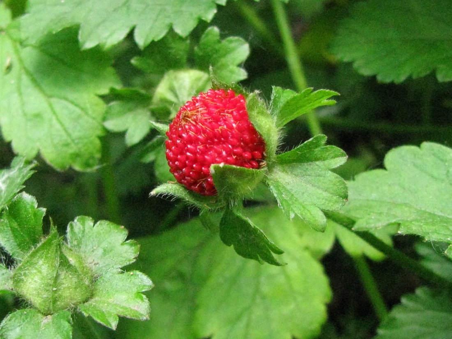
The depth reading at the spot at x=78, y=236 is 8.3 cm.
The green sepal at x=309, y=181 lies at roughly 7.7 cm from the camera.
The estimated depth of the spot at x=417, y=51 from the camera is 10.5 cm.
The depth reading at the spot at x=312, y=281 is 10.6 cm.
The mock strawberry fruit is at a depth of 7.8 cm.
